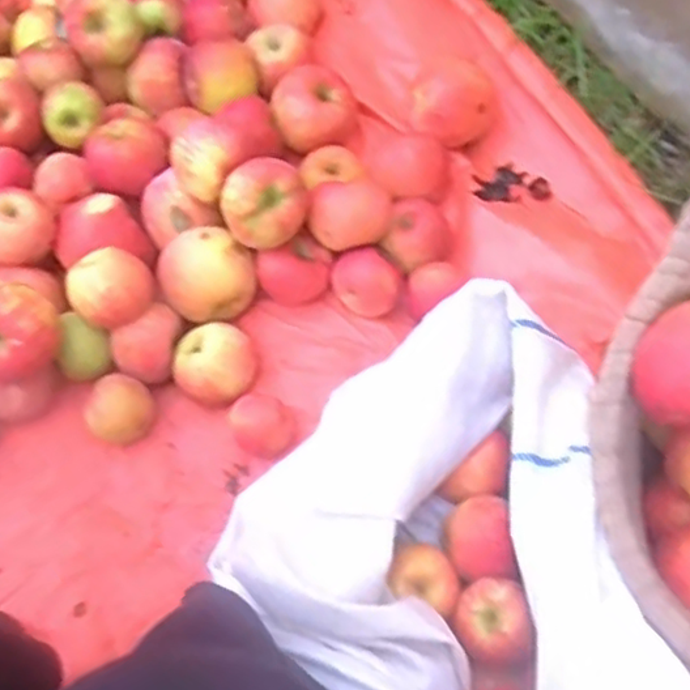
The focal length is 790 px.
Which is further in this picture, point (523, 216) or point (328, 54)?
point (328, 54)

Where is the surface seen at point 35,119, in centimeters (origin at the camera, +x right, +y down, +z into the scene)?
(-31.3, -22.7, 80.3)

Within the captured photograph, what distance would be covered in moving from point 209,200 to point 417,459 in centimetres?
30.3

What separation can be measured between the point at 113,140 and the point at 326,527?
1.463ft

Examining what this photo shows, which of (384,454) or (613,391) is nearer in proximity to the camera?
(613,391)

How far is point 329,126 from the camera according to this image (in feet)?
2.599

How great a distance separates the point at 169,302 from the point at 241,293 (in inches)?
2.68

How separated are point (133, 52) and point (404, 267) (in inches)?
14.07

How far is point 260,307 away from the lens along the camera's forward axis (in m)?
0.788

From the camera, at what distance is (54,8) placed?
33.16 inches

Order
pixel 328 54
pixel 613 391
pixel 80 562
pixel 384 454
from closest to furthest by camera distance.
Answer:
pixel 613 391
pixel 384 454
pixel 80 562
pixel 328 54

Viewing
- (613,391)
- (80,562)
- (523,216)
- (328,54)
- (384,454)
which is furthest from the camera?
(328,54)

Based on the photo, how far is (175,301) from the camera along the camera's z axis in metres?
0.740

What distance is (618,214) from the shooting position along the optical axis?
0.752 meters

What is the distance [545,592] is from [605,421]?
0.120 m

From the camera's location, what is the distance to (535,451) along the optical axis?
0.586 metres

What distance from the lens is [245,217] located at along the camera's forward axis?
68.9 cm

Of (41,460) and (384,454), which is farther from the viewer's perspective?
(41,460)

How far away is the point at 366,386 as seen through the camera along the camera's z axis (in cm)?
63.5

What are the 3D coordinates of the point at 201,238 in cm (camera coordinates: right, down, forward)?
(-13.3, -9.8, 73.4)

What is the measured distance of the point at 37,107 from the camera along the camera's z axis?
0.793 metres

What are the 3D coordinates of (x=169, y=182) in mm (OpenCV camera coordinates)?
(-170, -157, 769)

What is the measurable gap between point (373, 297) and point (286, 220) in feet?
0.342
